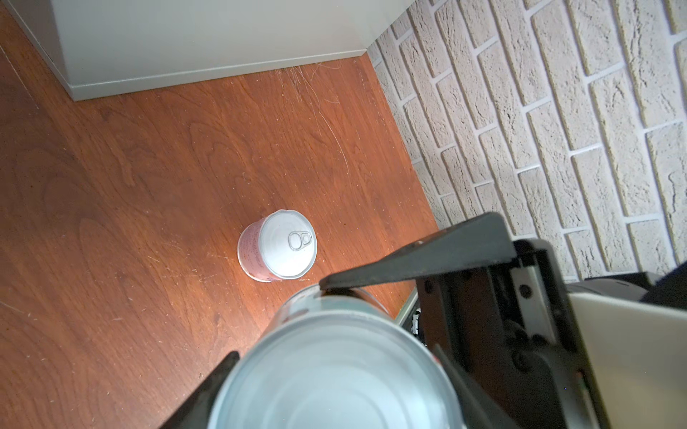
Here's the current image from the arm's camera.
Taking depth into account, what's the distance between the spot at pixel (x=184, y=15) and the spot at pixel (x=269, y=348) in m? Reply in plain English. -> About 0.271m, straight-line.
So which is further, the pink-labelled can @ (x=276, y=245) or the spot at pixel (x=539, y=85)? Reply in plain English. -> The spot at pixel (x=539, y=85) is more distant.
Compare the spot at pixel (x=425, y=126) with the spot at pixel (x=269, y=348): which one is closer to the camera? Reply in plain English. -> Going with the spot at pixel (x=269, y=348).
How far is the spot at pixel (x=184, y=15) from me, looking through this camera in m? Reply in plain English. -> It's 0.209m away.
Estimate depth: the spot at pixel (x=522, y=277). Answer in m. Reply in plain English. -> 0.111m or so.
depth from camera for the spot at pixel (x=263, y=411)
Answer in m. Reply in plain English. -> Depth: 0.066m.
